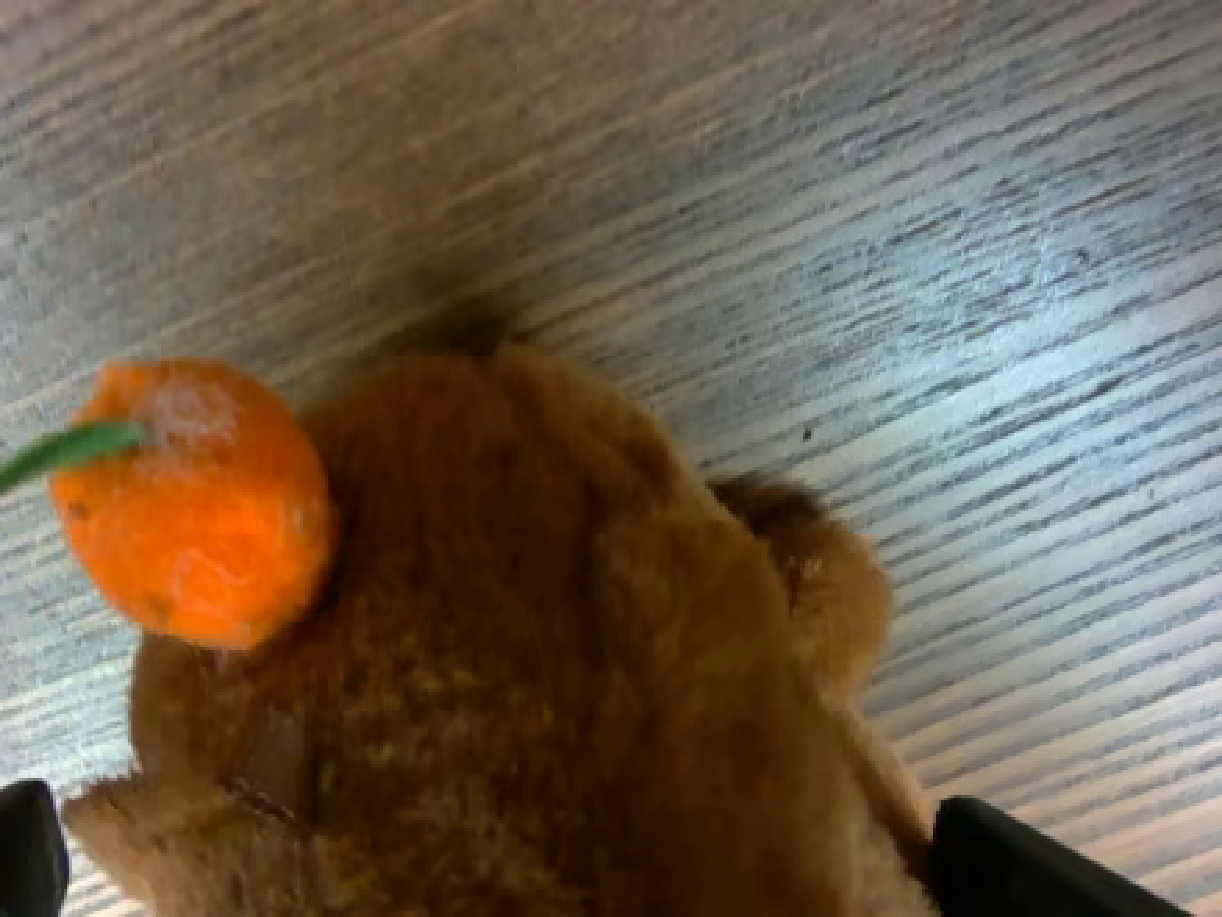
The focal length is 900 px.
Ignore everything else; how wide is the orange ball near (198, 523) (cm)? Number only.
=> 2
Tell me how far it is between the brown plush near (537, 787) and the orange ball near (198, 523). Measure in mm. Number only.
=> 35
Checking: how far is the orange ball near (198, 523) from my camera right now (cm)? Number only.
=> 7
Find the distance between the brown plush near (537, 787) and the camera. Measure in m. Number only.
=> 0.07
